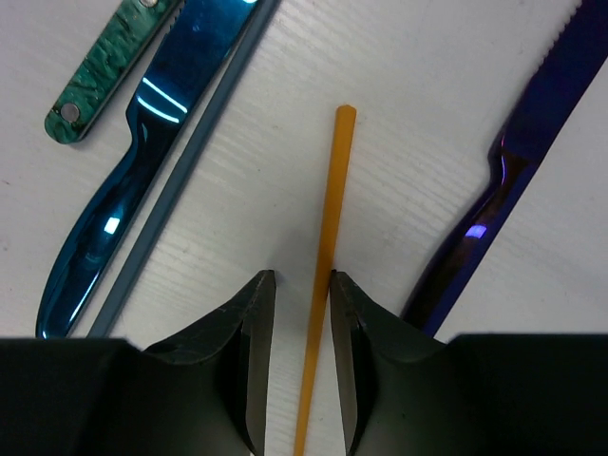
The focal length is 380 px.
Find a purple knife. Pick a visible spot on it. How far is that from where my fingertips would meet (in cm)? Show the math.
Where the fingertips would meet: at (300, 279), depth: about 14.9 cm
Purple knife: at (571, 66), depth: about 12.9 cm
Ahead = object depth - fingertip depth = 12.9 - 14.9 = -2.0 cm
Right of the fingertips: about 9.4 cm
Down from the fingertips: about -7.7 cm
Straight-line distance = sqrt(ahead^2 + right^2 + down^2) = sqrt((-2.0)^2 + 9.4^2 + (-7.7)^2) = 12.3 cm
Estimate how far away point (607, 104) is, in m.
0.136
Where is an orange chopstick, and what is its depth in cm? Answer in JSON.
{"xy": [345, 113], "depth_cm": 13.2}
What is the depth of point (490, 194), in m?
0.141
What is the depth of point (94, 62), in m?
0.120
